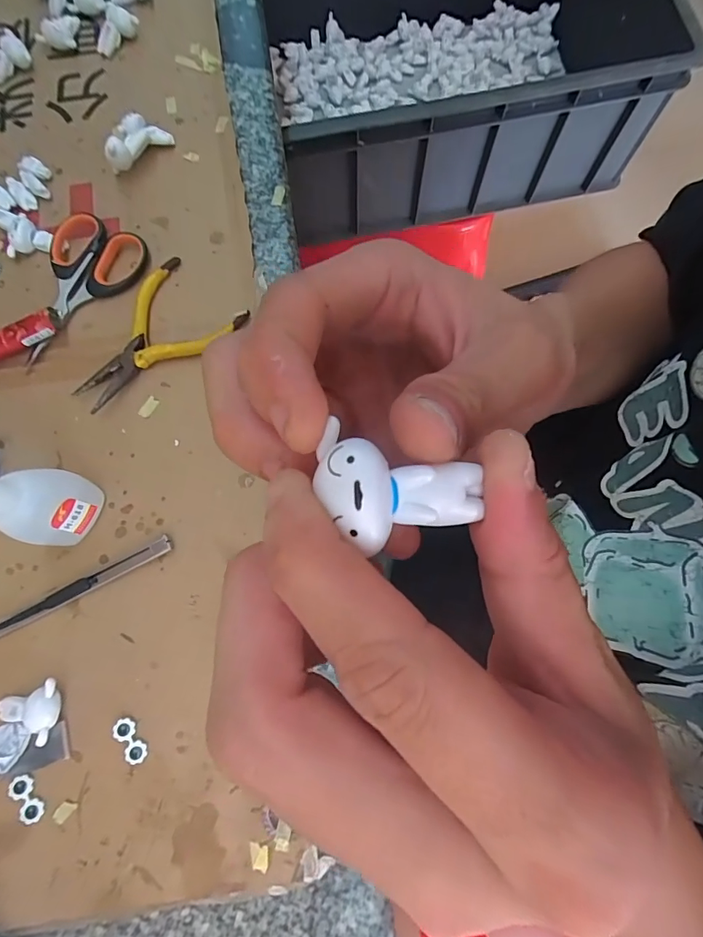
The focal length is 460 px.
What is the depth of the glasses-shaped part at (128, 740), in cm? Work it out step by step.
Edges: (119, 719), (141, 764)
True size across the view ≈ 3.0 cm
Apparent size = √((141 − 119)² + (764 − 719)²) = 50 px
Distance from the camera = focal length × true size ÷ apparent size = 460 × 3.0 ÷ 50 = 27.6 cm
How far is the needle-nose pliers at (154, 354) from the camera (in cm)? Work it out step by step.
Edges: (91, 414), (245, 310)
True size across the view ≈ 13.1 cm
Apparent size = √((245 − 91)² + (414 − 310)²) = 186 px
Distance from the camera = focal length × true size ÷ apparent size = 460 × 13.1 ÷ 186 = 32.4 cm
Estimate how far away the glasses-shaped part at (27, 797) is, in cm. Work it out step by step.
Edges: (16, 776), (37, 823)
True size across the view ≈ 2.9 cm
Apparent size = √((37 − 16)² + (823 − 776)²) = 51 px
Distance from the camera = focal length × true size ÷ apparent size = 460 × 2.9 ÷ 51 = 26.2 cm
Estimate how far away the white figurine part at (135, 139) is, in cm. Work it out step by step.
Edges: (111, 166), (171, 134)
True size across the view ≈ 5.2 cm
Apparent size = √((171 − 111)² + (166 − 134)²) = 68 px
Distance from the camera = focal length × true size ÷ apparent size = 460 × 5.2 ÷ 68 = 35.2 cm
